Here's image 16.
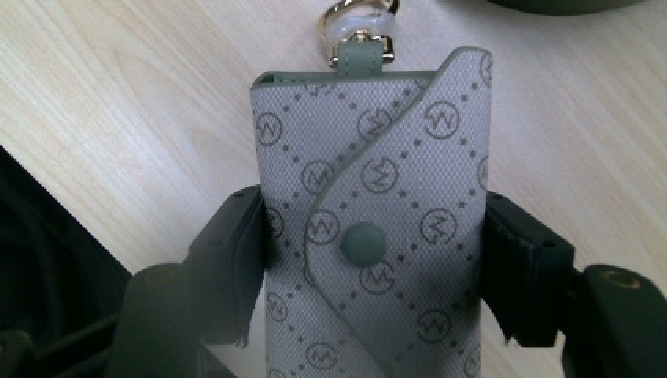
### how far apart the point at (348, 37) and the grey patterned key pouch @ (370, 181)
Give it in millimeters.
48mm

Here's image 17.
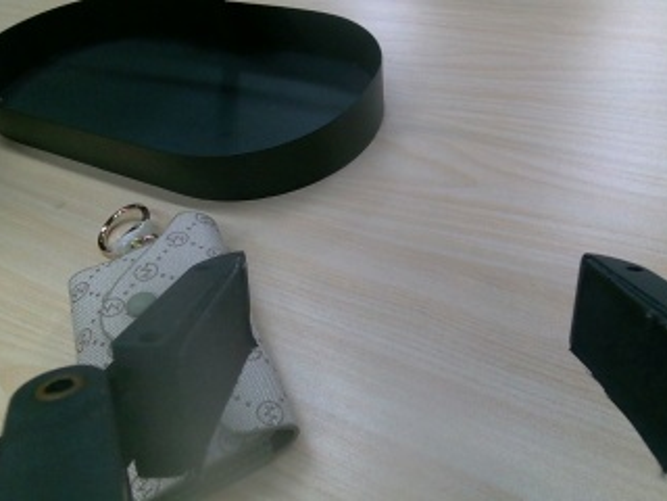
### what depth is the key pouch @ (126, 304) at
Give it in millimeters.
168mm

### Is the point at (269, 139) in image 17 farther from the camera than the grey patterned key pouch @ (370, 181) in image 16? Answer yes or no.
Yes

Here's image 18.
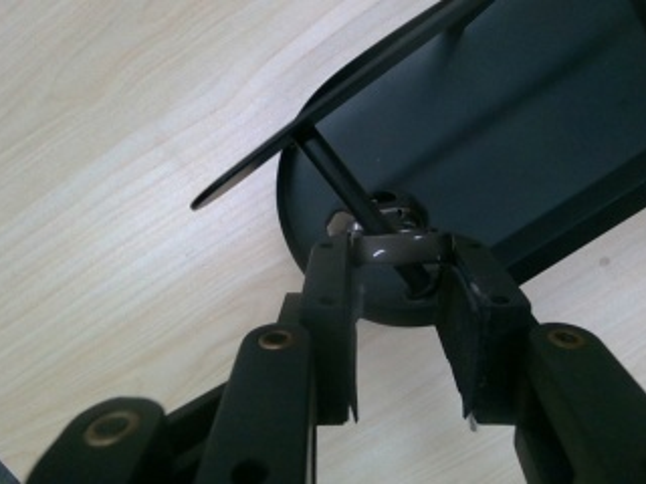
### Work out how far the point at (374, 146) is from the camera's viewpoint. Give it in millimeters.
257mm

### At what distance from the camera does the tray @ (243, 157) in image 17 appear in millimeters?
217mm

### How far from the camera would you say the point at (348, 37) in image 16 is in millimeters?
99mm

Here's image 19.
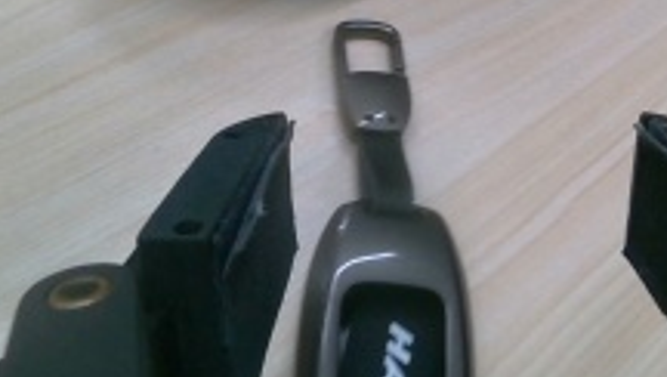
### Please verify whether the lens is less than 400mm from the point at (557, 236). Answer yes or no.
Yes

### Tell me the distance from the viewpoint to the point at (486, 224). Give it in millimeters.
191mm

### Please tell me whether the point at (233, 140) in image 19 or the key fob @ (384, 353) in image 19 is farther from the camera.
The key fob @ (384, 353) in image 19

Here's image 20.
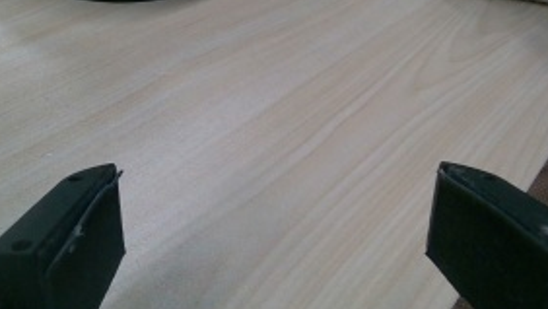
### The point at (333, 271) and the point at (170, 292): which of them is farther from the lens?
The point at (333, 271)

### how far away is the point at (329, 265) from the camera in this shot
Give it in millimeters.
158mm

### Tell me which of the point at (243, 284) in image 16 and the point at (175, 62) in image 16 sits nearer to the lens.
The point at (243, 284) in image 16

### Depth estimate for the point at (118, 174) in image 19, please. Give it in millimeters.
181mm

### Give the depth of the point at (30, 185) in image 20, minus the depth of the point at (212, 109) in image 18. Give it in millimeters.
-123mm

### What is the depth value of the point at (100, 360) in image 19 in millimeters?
63mm

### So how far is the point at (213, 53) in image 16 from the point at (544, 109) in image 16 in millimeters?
130mm

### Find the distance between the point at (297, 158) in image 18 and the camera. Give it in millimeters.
256mm

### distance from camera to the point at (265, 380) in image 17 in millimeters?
148mm

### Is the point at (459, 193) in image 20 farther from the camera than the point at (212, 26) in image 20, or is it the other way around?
The point at (212, 26) in image 20

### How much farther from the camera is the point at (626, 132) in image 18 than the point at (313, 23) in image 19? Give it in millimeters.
37mm

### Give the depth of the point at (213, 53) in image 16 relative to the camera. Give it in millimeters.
134mm

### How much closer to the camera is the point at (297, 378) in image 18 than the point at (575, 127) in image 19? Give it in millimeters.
148mm

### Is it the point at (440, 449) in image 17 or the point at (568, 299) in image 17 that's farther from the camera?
The point at (568, 299) in image 17

